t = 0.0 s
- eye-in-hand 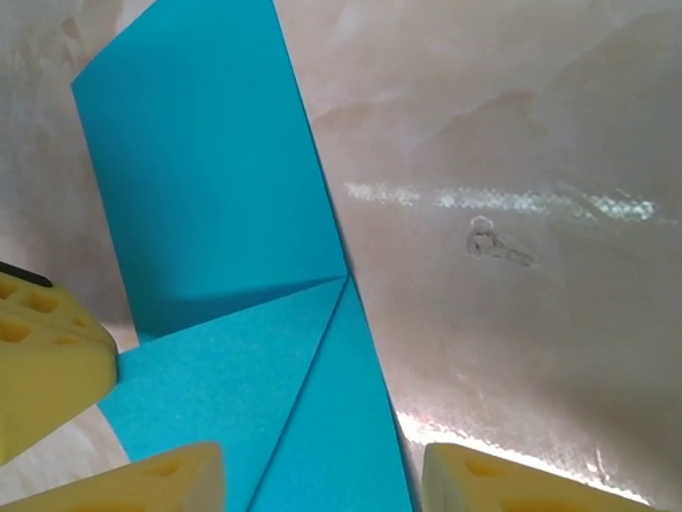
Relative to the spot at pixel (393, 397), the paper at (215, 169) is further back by 2.8 cm.
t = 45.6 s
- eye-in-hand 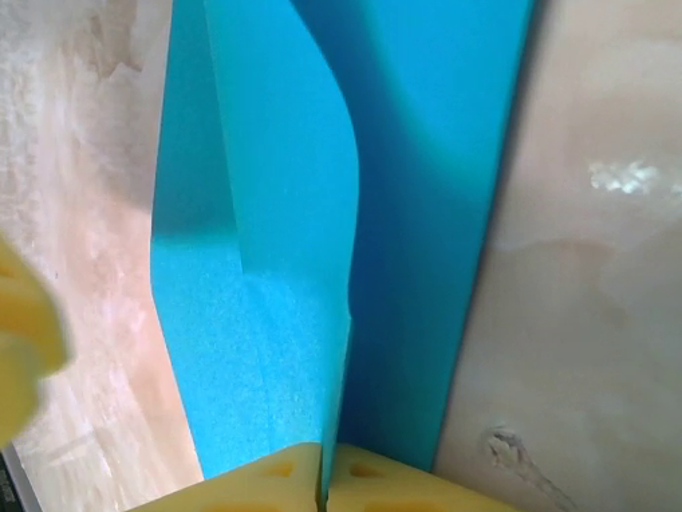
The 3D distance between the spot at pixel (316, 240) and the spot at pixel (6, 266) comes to 5.7 cm.
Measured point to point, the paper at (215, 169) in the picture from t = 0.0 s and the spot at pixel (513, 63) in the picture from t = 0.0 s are 8.9 cm apart.
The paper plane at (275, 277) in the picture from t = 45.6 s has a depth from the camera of 10.6 cm.
